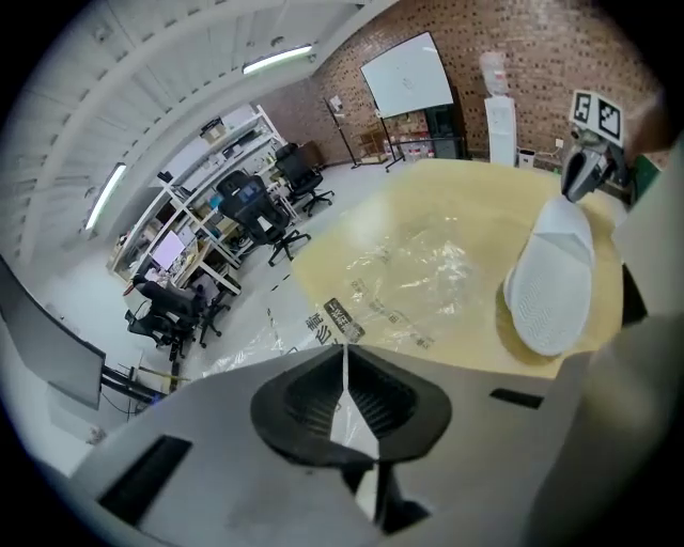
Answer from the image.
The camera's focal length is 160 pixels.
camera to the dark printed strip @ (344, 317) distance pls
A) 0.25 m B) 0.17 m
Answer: A
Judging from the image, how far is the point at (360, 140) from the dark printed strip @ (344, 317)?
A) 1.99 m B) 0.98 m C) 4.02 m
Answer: C
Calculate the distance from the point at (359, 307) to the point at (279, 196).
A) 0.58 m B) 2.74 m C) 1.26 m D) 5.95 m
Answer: B
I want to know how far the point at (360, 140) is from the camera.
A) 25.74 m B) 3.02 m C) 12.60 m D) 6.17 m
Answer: B
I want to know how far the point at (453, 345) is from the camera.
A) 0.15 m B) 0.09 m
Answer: A
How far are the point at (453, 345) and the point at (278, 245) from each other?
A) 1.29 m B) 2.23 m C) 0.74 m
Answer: B
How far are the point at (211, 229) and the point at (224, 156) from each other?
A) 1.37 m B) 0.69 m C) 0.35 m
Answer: A
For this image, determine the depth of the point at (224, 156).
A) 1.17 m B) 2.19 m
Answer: B
